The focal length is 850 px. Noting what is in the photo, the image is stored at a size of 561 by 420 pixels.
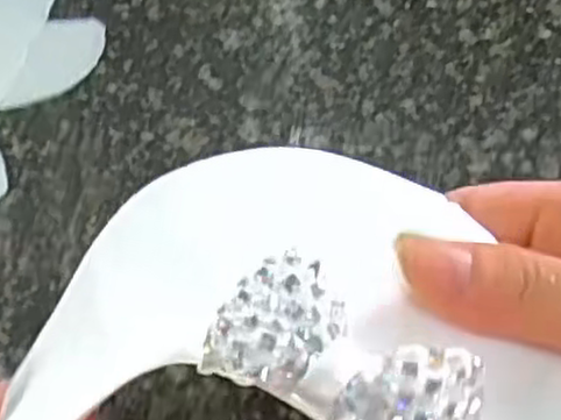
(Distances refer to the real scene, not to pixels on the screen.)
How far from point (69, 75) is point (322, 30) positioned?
9.8 centimetres

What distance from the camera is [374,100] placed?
321 millimetres

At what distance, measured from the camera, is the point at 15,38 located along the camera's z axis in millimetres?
337

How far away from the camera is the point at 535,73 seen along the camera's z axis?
319 millimetres

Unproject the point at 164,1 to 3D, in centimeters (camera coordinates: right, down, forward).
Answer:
(-4.5, -8.2, 34.0)

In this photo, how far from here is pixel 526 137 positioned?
1.023 feet

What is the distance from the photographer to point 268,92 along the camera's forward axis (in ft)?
1.067

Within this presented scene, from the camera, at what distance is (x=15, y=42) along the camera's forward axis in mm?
336

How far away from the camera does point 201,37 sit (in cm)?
33.4

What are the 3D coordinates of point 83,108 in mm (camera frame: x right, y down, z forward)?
(-73, -38, 328)

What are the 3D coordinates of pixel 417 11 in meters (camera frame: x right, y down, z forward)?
(0.054, -0.079, 0.331)

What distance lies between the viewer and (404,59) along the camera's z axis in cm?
32.5

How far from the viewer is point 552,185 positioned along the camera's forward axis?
8.65 inches
